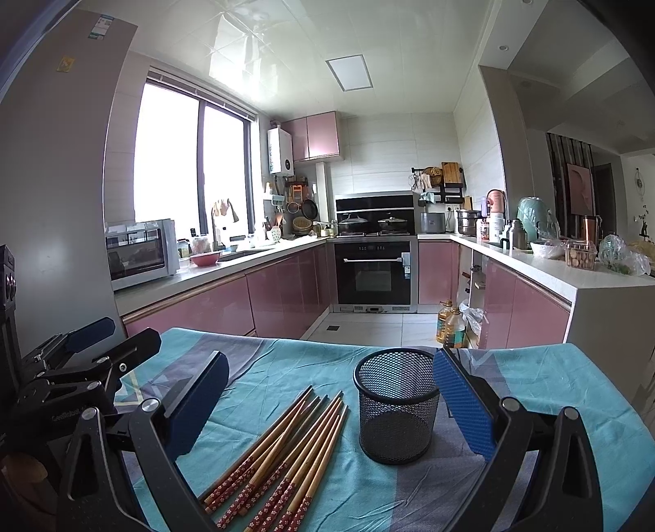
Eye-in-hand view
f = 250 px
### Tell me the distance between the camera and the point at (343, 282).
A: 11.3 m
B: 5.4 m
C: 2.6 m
C

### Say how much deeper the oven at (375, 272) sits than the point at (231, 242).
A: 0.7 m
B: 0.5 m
B

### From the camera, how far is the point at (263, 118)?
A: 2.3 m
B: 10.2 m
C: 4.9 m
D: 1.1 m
A

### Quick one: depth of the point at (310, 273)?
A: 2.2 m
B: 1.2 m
A

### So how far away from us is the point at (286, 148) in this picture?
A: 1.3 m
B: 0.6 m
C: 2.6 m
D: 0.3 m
C

